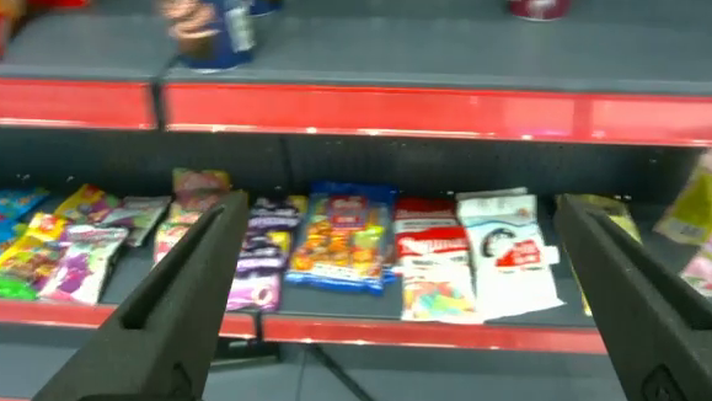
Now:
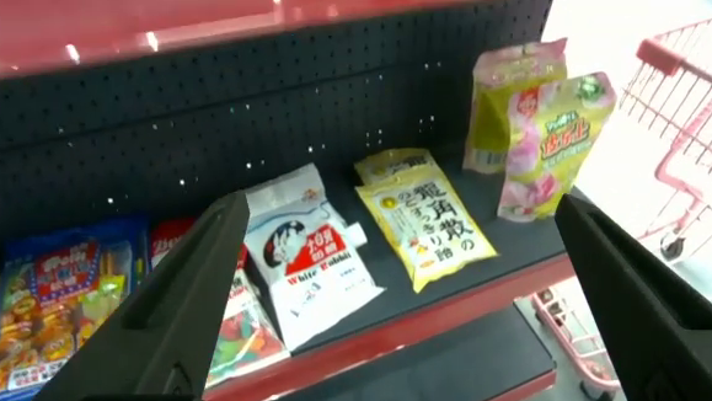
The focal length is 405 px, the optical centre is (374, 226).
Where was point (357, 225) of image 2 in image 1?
[554, 248]
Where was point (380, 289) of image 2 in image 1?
[562, 302]
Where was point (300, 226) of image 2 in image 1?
[510, 234]
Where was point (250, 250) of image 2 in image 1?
[471, 239]
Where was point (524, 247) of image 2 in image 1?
hidden
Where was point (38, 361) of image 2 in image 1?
[328, 262]
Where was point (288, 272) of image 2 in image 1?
[496, 264]
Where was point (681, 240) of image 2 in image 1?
out of view
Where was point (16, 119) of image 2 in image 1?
hidden
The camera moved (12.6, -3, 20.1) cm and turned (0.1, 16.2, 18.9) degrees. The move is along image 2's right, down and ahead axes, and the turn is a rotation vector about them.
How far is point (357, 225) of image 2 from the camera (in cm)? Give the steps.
Same point in image 1: (554, 248)
Lens distortion: small
Corrected for the turn = (554, 248) rotated by (-0.1, -16.2, -18.9) degrees = (429, 210)
Parallax in x = 429 - 357 = 72 px
Pixels from centre = 429 - 374 = 55 px
Depth = (focal length * move right - pixels from centre * move ahead) / parallax = (405 * 12.6 - 55 * 20.1) / 72 = (5103 - 1105.5) / 72 = 3997.5 / 72 = 55.5 cm
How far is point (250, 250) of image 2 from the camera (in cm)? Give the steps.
Same point in image 1: (471, 239)
Lens distortion: small
Corrected for the turn = (471, 239) rotated by (-0.1, -16.2, -18.9) degrees = (356, 227)
Parallax in x = 356 - 250 = 106 px
Pixels from centre = 356 - 374 = -18 px
Depth = (focal length * move right - pixels from centre * move ahead) / parallax = (405 * 12.6 - (-18) * 20.1) / 106 = (5103 - (-361.8)) / 106 = 5464.8 / 106 = 51.6 cm
